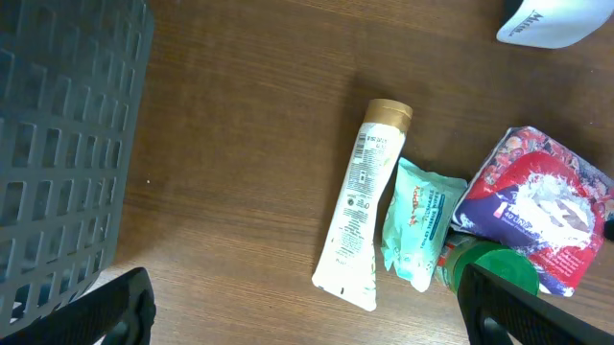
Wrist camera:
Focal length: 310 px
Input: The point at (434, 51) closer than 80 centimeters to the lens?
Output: Yep.
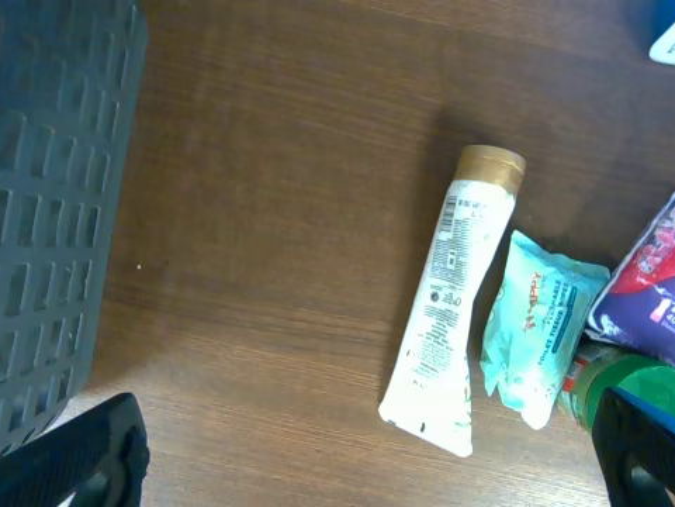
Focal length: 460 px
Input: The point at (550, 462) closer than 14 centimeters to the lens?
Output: Nope.
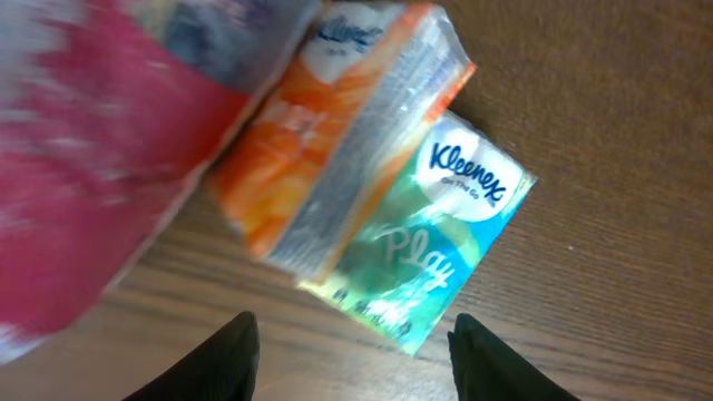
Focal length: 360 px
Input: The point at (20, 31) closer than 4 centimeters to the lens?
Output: Nope.
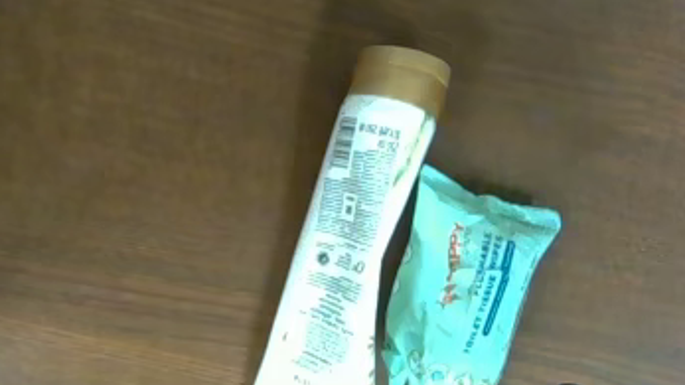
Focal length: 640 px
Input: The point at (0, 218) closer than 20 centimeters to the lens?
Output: Nope.
